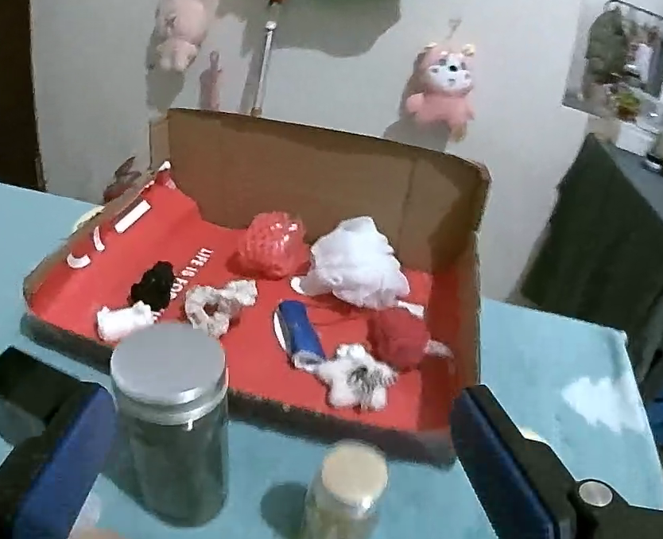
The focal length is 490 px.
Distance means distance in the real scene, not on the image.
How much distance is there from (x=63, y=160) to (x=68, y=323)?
1.540 metres

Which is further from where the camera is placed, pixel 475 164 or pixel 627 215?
pixel 627 215

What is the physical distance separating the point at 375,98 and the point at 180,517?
1.217 metres

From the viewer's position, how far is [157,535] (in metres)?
0.255

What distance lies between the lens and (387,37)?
119.0 centimetres

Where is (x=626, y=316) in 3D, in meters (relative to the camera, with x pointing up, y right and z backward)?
(-0.087, 0.549, -0.790)

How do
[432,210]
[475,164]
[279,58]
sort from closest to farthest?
[475,164] < [432,210] < [279,58]

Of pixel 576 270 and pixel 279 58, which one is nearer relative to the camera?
pixel 576 270

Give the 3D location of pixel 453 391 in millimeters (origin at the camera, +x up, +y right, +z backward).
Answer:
(-93, 95, -362)

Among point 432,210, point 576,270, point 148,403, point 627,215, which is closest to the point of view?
point 148,403

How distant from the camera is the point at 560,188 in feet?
4.237

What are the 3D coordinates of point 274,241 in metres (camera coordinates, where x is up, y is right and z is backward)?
(0.027, -0.054, -0.468)

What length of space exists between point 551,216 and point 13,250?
4.388ft

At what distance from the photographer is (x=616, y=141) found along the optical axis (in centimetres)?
110.3

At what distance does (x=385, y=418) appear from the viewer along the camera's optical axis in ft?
1.187

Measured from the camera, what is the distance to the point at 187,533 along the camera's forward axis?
0.856 feet

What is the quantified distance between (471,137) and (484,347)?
965 mm

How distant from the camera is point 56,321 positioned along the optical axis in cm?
36.6

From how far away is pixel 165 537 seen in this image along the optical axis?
0.840 feet

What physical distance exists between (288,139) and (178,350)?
0.325 meters

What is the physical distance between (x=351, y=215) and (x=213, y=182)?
161 millimetres

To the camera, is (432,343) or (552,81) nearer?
(432,343)

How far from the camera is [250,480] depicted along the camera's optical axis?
0.303 metres
